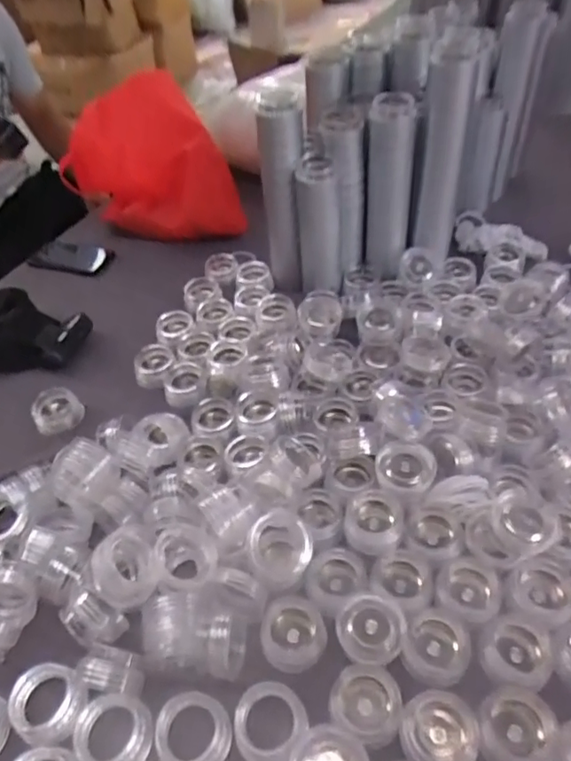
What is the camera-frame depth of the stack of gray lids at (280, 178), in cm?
86.5
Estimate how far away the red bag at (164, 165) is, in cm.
105.9
